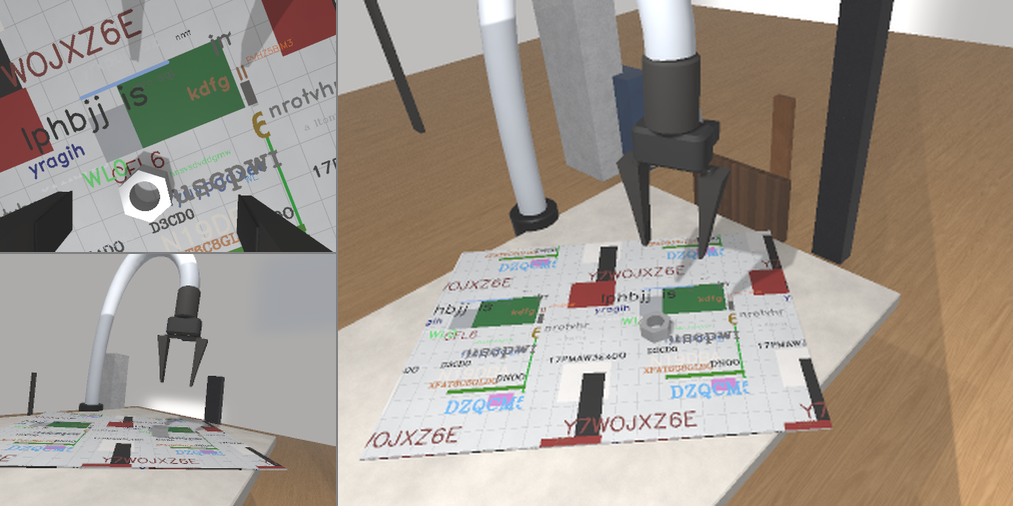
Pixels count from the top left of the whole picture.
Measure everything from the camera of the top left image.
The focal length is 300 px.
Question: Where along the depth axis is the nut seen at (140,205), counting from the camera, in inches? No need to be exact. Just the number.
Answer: 10

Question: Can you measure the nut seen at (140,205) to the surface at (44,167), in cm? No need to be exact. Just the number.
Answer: 9

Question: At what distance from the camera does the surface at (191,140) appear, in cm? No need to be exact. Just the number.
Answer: 26

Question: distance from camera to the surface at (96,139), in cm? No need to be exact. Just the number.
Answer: 26

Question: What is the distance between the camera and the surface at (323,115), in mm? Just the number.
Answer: 242

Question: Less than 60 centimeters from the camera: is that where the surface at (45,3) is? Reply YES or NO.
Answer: YES.

